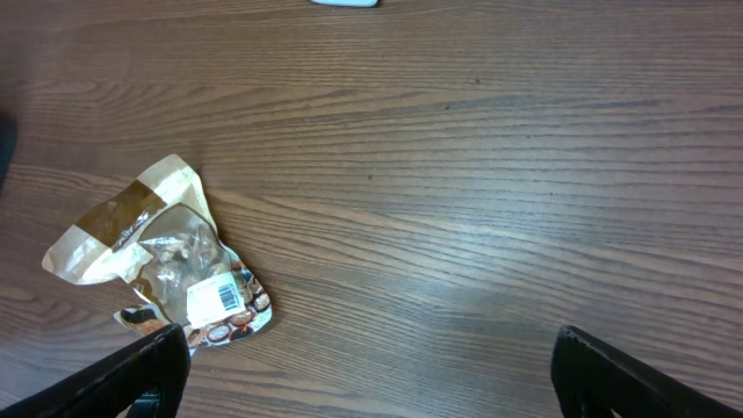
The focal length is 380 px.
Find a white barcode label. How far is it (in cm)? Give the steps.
Location: (215, 302)
Endpoints: (187, 309), (237, 290)
Size in the image = √((237 − 187)² + (309 − 290)²) = 53 px
Physical size ≈ 5.2 cm
Distance from the camera = focal length × physical size / size in the image = 380 × 5.2 / 53 = 37.3 cm
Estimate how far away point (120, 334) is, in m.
0.43
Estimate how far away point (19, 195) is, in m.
0.52
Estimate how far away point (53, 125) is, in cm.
51.6
